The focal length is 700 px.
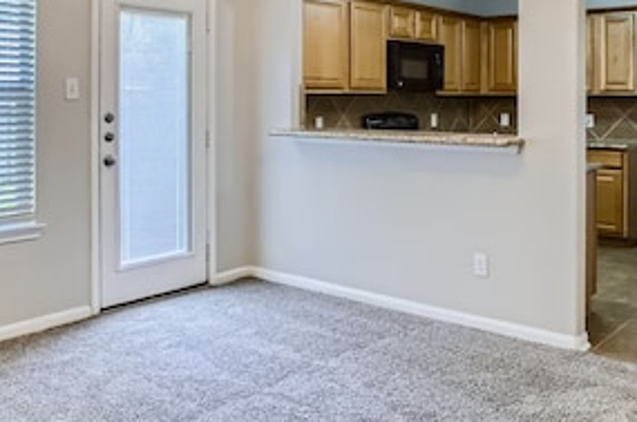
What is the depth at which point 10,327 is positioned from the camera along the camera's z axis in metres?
4.05

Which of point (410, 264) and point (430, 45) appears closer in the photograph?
point (410, 264)

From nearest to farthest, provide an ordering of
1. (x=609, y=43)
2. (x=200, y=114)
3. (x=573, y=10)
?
(x=573, y=10) → (x=200, y=114) → (x=609, y=43)

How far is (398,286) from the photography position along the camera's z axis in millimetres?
4379

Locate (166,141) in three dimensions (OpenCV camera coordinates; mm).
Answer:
(-979, -467, 4614)

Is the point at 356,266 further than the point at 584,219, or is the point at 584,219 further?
the point at 356,266

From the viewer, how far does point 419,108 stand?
7051mm

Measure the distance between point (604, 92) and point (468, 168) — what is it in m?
3.21

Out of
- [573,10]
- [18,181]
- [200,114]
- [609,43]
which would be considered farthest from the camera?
[609,43]

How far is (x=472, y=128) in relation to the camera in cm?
770

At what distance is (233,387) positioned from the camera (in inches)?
129

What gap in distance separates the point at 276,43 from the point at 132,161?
1.27m

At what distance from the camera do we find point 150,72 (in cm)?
447

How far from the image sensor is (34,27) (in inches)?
153

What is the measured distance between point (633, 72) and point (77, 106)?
4820 millimetres

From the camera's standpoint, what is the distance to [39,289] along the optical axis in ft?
13.6

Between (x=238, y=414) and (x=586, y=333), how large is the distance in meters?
1.95

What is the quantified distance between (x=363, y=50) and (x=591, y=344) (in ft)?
10.1

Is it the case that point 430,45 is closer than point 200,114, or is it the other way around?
point 200,114

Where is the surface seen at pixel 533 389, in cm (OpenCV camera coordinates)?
(95, 76, 318)

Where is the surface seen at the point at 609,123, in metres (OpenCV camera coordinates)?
(2.88, -0.87, 6.77)

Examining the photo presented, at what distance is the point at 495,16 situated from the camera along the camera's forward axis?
7.26 meters

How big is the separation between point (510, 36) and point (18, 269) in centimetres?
522
